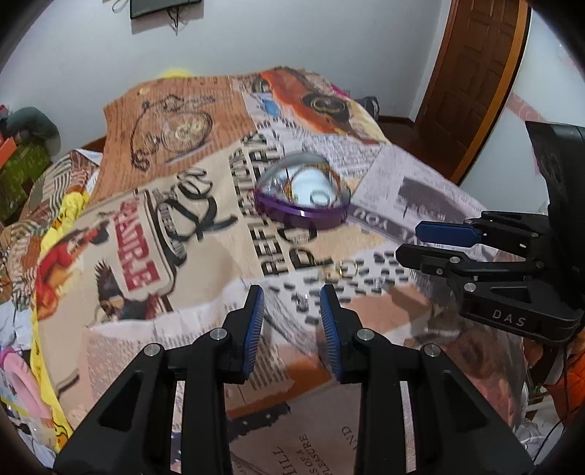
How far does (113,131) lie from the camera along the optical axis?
40.3 centimetres

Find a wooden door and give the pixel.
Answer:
(472, 73)

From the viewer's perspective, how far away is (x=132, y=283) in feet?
0.590

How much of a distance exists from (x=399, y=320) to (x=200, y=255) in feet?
0.617

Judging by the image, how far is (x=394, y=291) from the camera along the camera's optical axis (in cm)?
19.0

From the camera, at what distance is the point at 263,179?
0.769 ft

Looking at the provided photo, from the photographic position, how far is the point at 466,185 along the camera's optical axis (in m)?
0.988

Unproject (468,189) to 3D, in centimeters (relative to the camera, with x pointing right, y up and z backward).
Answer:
(101.0, 26.2, -98.2)

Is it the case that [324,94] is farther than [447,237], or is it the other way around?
[324,94]

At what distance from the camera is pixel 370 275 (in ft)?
0.662

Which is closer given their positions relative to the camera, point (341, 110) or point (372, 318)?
point (372, 318)

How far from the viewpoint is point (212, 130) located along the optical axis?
0.446 meters

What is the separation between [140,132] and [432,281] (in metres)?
0.612

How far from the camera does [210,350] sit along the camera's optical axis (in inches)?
2.64

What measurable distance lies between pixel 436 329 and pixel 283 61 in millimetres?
1548

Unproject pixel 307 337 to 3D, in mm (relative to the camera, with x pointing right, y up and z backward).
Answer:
(11, -75, -153)

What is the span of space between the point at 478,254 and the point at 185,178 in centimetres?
40.0

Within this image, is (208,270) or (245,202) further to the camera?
(245,202)
